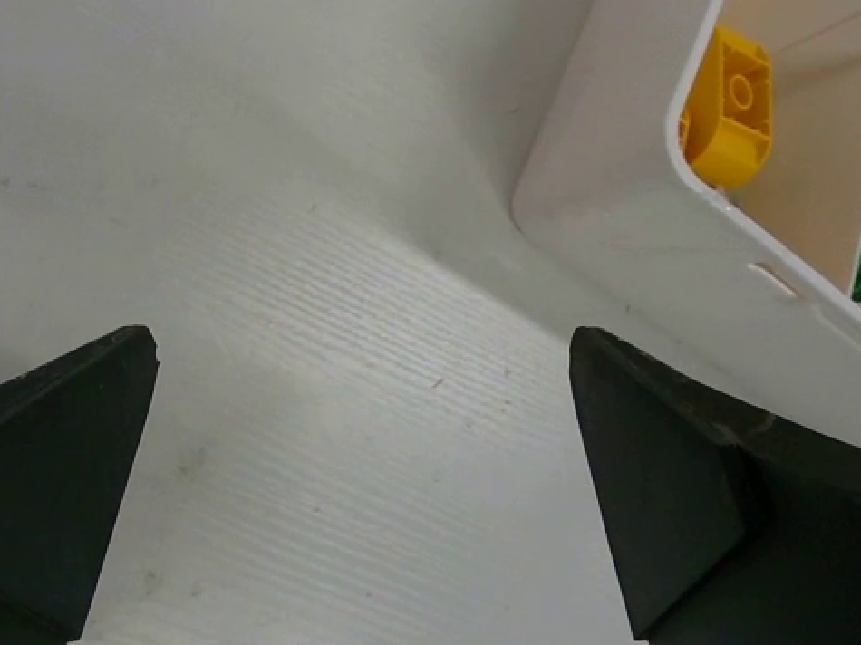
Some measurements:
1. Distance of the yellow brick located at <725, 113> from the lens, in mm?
262
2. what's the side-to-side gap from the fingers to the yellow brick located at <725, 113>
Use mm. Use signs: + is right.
128
